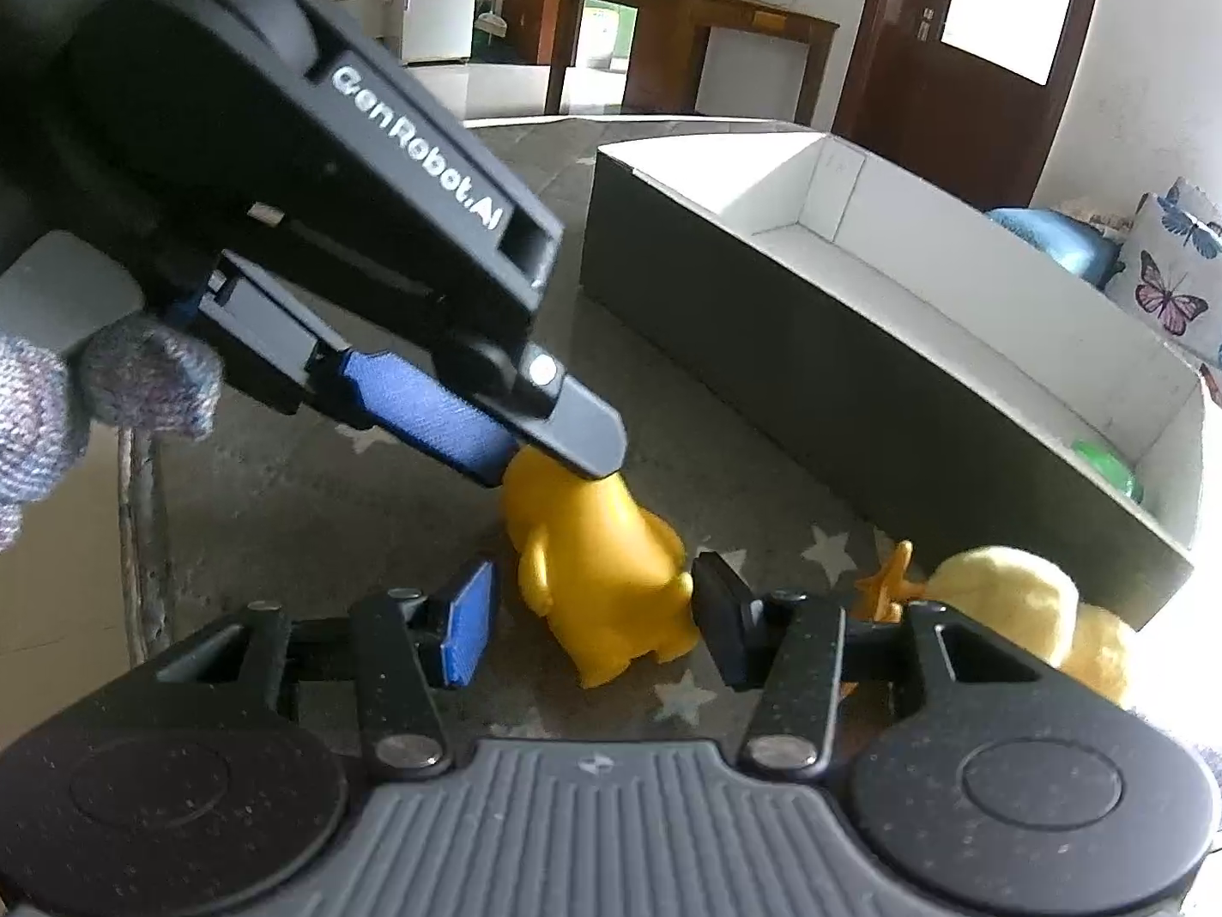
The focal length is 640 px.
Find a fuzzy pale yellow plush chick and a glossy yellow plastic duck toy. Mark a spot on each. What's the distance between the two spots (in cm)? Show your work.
Fuzzy pale yellow plush chick: pixel (1017, 608), depth ≈ 11.4 cm
Glossy yellow plastic duck toy: pixel (602, 571), depth ≈ 12.8 cm
Offset across the image ≈ 9.2 cm
Depth offset = 12.8 - 11.4 = 1.4 cm
Distance = √(offset across the image² + depth offset²) = √(9.2² + 1.4²) = 9.3 cm
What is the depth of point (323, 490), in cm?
19.4
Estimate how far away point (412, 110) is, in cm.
8.1
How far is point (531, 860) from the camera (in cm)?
4.2
